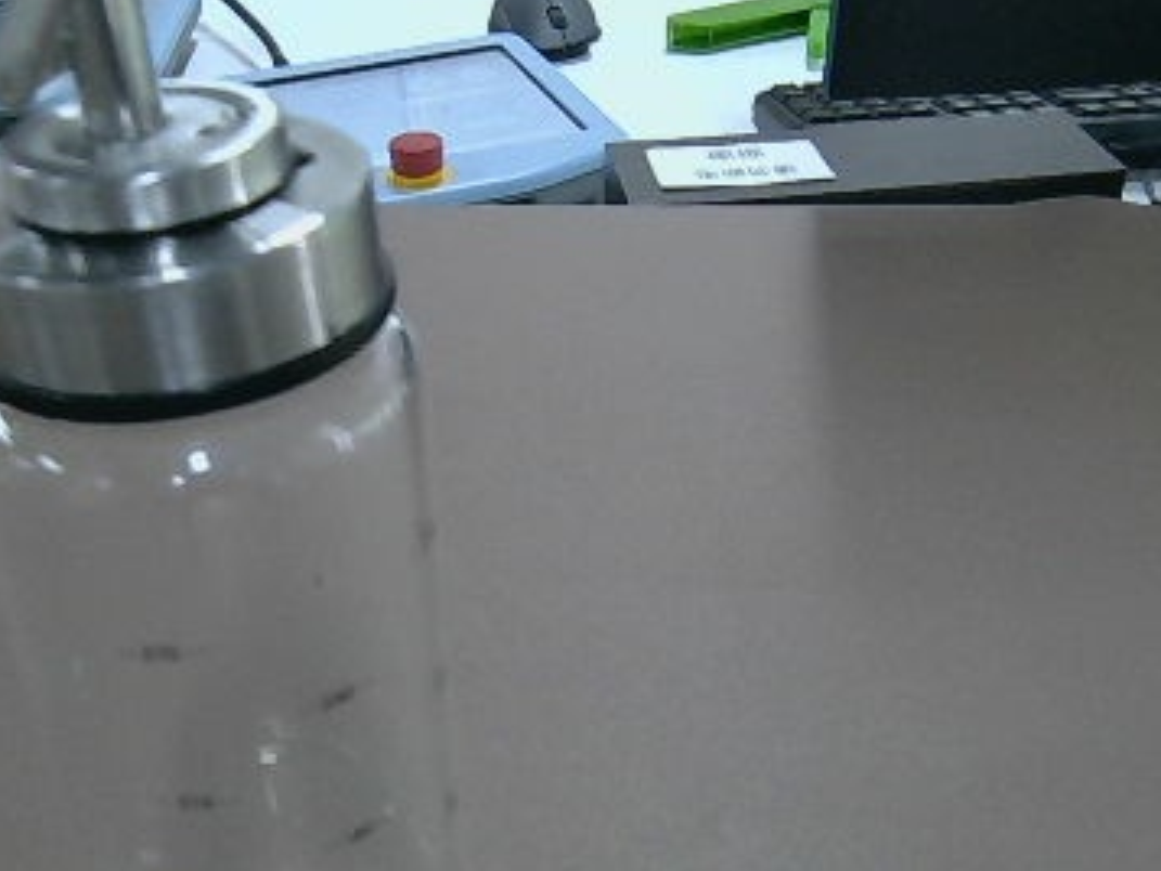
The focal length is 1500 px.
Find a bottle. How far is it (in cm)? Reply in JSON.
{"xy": [180, 411], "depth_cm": 16.7}
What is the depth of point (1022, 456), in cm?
42.6
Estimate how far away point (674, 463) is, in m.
0.43
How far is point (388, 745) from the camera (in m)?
0.21
